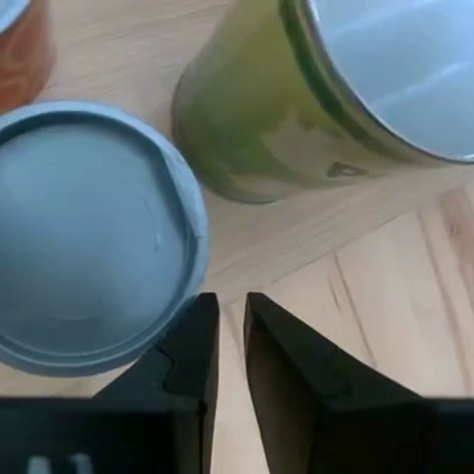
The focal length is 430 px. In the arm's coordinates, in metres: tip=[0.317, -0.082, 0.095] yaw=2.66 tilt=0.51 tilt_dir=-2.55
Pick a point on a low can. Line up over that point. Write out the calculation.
Low can: pixel (69, 237)
Going straight down, the gripper lands at: (180, 299)
Error right in the image ~ -0.041 m
Error up in the image ~ 0.018 m
Image right, in the arm's axes = (cos(yaw), sin(yaw)) = (cos(2.66), sin(2.66)) = (-0.886, 0.463)
Image up, in the arm's axes = (-sin(yaw), cos(yaw)) = (-0.463, -0.886)
Move = error right * image right + error up * image up = -0.041 * (-0.886, 0.463) + 0.018 * (-0.463, -0.886) = (0.028, -0.035) m
New position = tip + move = (0.317, -0.082) + (0.028, -0.035) = (0.345, -0.117) m
Length of the move = sqrt(0.028**2 + (-0.035)**2) = 0.045 m
Already lined up (within 0.02 m)? 0.045 >= 0.02, so no
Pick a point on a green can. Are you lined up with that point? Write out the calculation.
Green can: pixel (385, 79)
Going straight down, the gripper lands at: (180, 299)
Error right in the image ~ 0.012 m
Error up in the image ~ 0.044 m
Image right, in the arm's axes = (cos(yaw), sin(yaw)) = (cos(2.66), sin(2.66)) = (-0.886, 0.463)
Image up, in the arm's axes = (-sin(yaw), cos(yaw)) = (-0.463, -0.886)
Move = error right * image right + error up * image up = 0.012 * (-0.886, 0.463) + 0.044 * (-0.463, -0.886) = (-0.031, -0.033) m
New position = tip + move = (0.317, -0.082) + (-0.031, -0.033) = (0.286, -0.115) m
Length of the move = sqrt((-0.031)**2 + (-0.033)**2) = 0.045 m
Lined up (within 0.02 m)? 0.045 >= 0.02, so no
